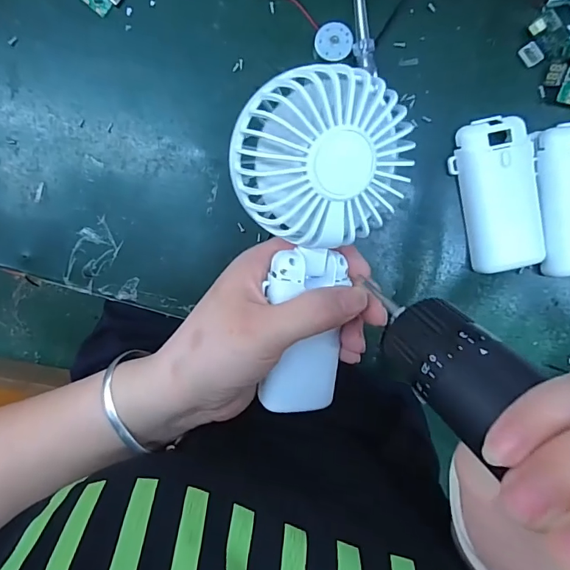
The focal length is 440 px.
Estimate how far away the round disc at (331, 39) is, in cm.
28.2
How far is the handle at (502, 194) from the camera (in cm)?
27.9
